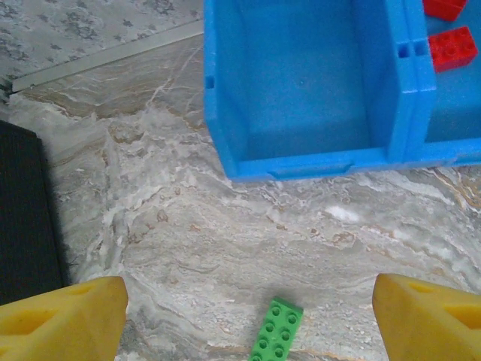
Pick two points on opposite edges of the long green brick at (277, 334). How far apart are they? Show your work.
Physical span ≈ 3.2 cm
Edges: (260, 328), (292, 340)
Span in pixels = √((292 − 260)² + (340 − 328)²) = 34 px
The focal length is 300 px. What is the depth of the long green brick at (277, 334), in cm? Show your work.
Depth = focal length × physical span / span in pixels = 300 × 3.2 / 34 = 28.2 cm
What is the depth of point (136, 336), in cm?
32.6
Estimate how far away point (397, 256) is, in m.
0.280
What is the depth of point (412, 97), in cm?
19.9
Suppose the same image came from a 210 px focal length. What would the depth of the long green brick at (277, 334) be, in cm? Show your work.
Depth = focal length × physical span / span in pixels = 210 × 3.2 / 34 = 19.8 cm
